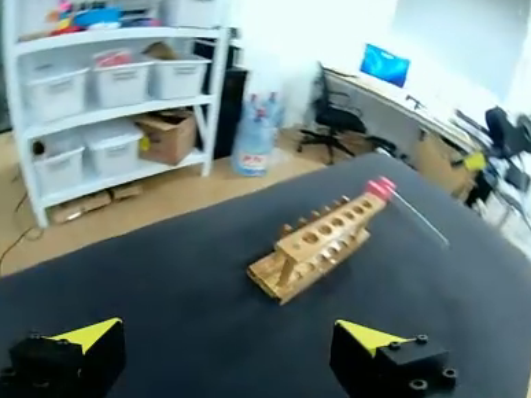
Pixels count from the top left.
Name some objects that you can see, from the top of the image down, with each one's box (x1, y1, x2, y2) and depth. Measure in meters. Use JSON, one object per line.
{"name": "white metal shelf", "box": [15, 26, 221, 55], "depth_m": 1.014}
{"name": "computer monitor", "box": [359, 44, 410, 86], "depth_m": 2.319}
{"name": "white plastic bin", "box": [152, 56, 211, 100], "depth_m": 1.423}
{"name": "white plastic bin", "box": [93, 60, 152, 107], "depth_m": 1.260}
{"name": "black office chair", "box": [298, 65, 397, 165], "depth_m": 2.221}
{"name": "white plastic bin", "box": [26, 67, 89, 124], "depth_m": 1.061}
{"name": "white desk", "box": [325, 67, 480, 158], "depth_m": 2.475}
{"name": "large water bottle", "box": [232, 93, 281, 176], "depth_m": 1.867}
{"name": "white metal shelf", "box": [21, 96, 213, 141], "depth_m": 1.275}
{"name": "cardboard box", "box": [134, 110, 196, 165], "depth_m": 1.617}
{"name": "white plastic bin", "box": [84, 119, 143, 177], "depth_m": 1.442}
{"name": "white plastic bin", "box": [34, 132, 85, 194], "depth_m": 1.323}
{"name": "white metal shelf", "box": [41, 150, 206, 207], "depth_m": 1.502}
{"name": "wooden test tube rack", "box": [248, 184, 392, 305], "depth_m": 0.321}

